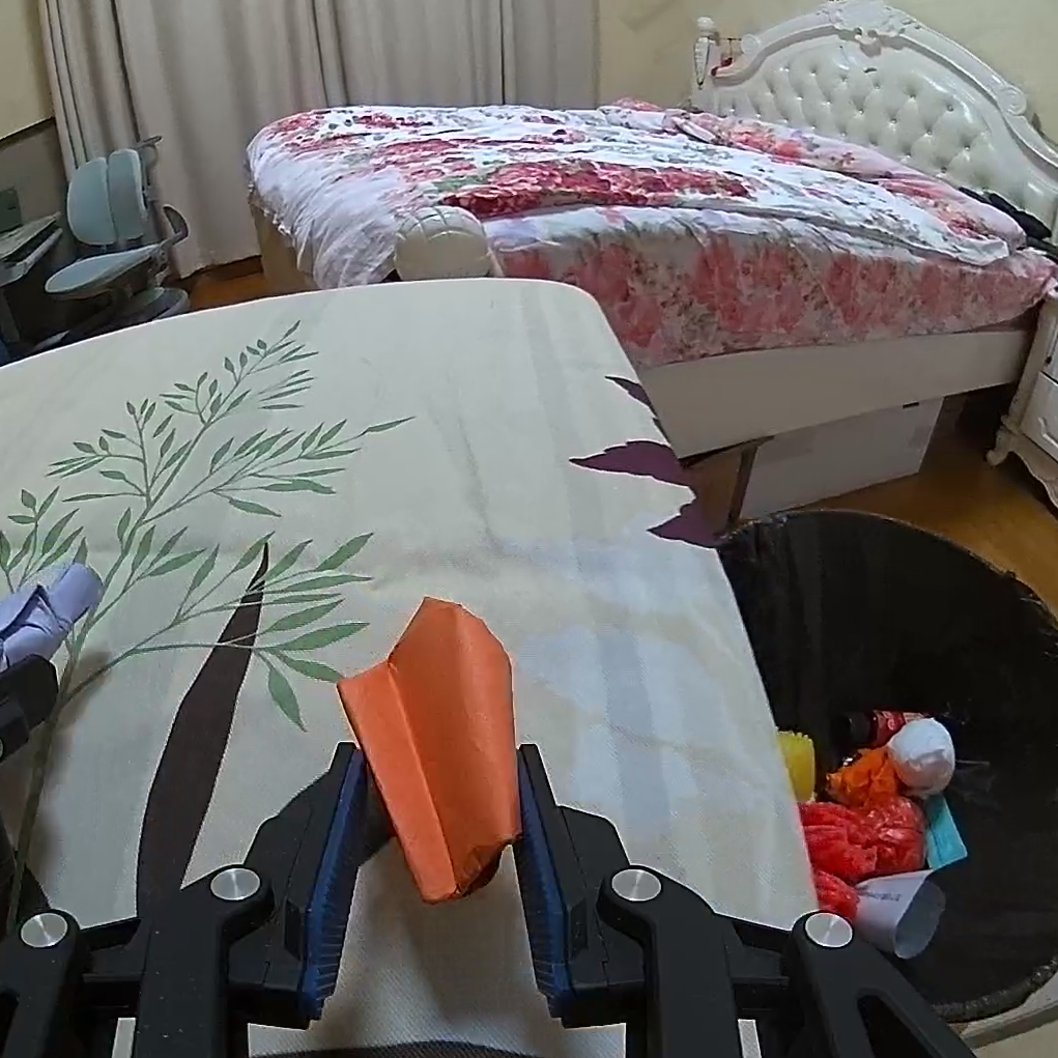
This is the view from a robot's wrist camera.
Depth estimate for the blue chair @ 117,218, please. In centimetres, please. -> Its depth is about 187.5 cm.
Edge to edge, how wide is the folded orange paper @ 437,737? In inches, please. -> Something like 1.0 in.
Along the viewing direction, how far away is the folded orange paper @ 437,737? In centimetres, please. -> Its depth is about 10.9 cm.
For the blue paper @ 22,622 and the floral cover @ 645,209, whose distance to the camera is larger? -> The floral cover is the more distant one.
